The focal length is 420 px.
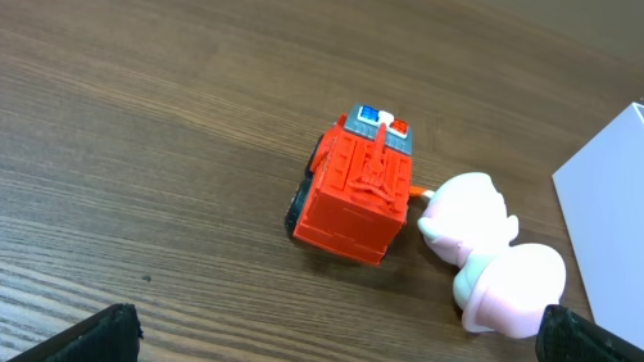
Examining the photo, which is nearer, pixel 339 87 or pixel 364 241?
pixel 364 241

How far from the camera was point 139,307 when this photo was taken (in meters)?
0.209

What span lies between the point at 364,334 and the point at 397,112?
0.203 m

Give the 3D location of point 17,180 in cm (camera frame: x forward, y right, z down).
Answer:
(23.2, -16.5, 0.0)

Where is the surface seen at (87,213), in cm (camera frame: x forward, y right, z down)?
(23.1, -12.7, 1.8)

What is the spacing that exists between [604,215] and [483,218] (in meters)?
0.120

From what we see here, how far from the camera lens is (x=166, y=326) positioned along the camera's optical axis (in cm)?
20.7

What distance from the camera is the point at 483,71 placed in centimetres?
45.8

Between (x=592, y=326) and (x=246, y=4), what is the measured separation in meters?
0.404

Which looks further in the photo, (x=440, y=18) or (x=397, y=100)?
(x=440, y=18)

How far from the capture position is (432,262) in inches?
10.82

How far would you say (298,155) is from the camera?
30.0 centimetres

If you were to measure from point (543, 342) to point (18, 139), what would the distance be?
0.281 meters

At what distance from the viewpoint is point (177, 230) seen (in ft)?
0.786

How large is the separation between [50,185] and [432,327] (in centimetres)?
23.2

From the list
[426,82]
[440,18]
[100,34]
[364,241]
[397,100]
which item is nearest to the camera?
[364,241]

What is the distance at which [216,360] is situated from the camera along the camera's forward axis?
204 mm

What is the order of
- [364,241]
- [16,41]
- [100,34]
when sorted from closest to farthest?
1. [364,241]
2. [16,41]
3. [100,34]

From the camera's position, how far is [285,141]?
30.6 cm

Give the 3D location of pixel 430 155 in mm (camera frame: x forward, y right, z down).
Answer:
(341, 90, -21)

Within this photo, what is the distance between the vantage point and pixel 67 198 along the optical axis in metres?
0.234

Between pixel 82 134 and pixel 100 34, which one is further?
pixel 100 34

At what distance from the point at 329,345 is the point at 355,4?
0.381 meters
